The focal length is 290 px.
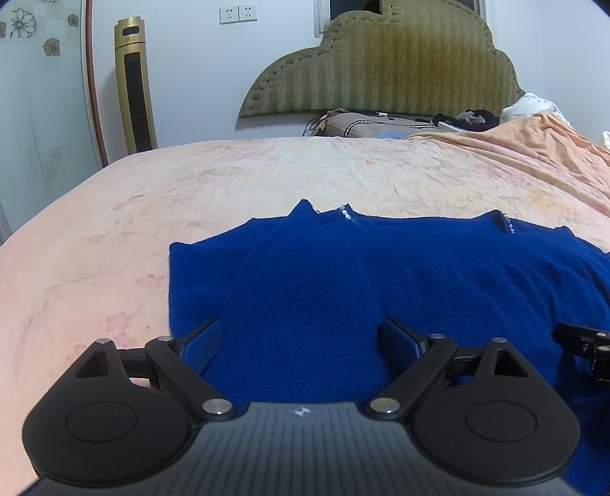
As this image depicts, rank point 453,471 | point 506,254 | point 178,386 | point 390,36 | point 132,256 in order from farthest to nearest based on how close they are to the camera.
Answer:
point 390,36, point 132,256, point 506,254, point 178,386, point 453,471

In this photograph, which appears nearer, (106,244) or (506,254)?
(506,254)

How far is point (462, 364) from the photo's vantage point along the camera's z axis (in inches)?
3.23

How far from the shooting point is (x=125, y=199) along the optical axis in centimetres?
32.8

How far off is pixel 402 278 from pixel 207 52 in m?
1.341

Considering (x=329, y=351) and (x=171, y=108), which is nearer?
(x=329, y=351)

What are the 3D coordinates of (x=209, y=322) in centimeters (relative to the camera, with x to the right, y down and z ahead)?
(-4.2, 3.1, 12.0)

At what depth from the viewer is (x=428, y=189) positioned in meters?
0.333

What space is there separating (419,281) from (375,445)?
0.125m

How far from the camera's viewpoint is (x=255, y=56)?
1062mm

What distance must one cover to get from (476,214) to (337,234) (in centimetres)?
19.6

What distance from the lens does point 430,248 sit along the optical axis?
0.184 meters

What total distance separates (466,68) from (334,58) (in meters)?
0.823

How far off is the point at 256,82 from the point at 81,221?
1106 mm

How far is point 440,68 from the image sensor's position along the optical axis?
1.183 metres

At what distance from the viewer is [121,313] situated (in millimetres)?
162

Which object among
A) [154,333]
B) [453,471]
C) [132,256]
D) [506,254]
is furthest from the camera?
[132,256]

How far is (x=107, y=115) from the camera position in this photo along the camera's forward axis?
1.023 meters

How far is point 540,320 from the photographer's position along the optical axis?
0.391ft

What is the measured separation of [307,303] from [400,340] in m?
0.059

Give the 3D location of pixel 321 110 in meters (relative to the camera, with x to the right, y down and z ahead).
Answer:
(0.090, -0.683, 1.238)

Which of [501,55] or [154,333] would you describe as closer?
[154,333]

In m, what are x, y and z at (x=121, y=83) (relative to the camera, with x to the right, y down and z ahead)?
(-0.701, -0.658, 0.787)
